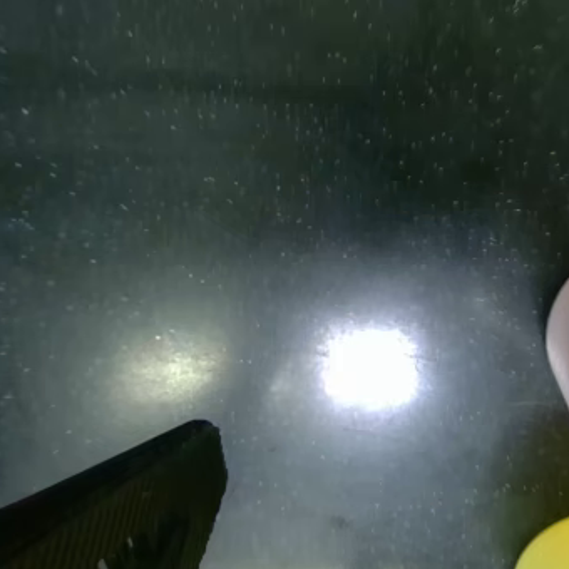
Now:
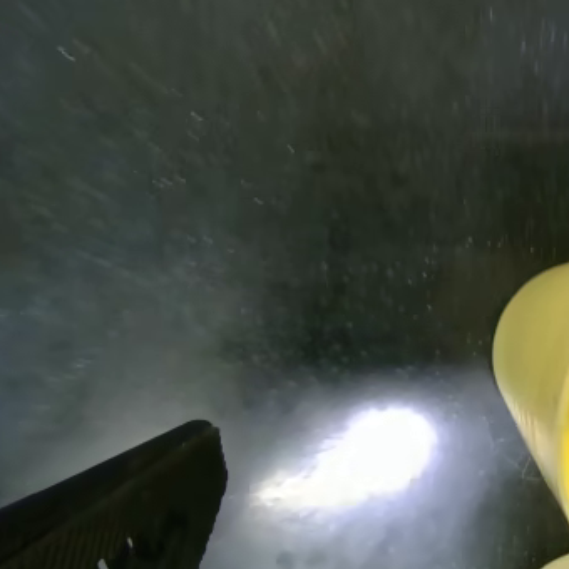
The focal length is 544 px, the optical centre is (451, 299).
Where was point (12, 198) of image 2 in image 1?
[95, 455]
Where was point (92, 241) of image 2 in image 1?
hidden
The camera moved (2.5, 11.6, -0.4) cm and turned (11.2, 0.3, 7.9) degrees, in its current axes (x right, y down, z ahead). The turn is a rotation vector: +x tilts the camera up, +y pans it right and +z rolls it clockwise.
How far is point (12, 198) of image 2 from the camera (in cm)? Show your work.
In image 1: (95, 455)
Lens distortion: too large to triangulate
Estimated depth ≈ 14.6 cm
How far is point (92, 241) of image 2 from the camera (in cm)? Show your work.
In image 1: hidden, so can't triangulate
Estimated depth ≈ 15.1 cm
